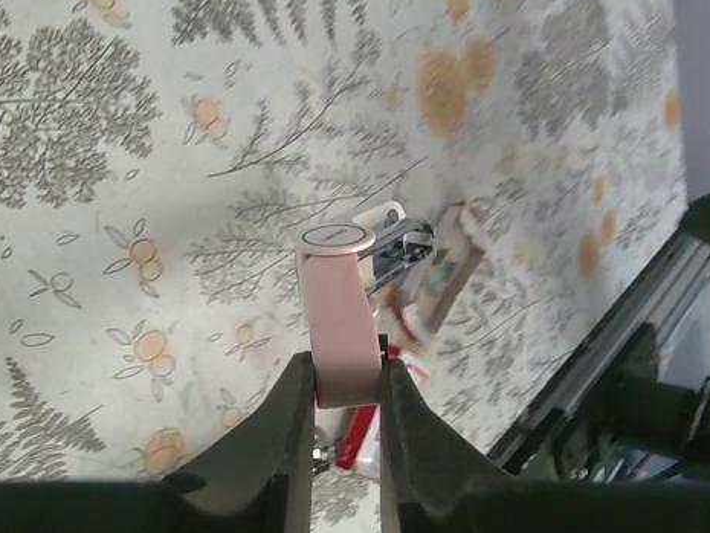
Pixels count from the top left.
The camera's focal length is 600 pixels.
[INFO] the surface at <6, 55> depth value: 18.9 centimeters
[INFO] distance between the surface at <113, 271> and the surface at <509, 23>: 29.3 centimeters
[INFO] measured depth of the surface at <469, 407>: 38.2 centimeters
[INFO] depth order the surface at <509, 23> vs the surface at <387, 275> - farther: The surface at <509, 23>
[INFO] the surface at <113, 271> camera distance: 21.7 centimeters
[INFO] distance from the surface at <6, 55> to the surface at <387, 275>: 13.9 centimeters
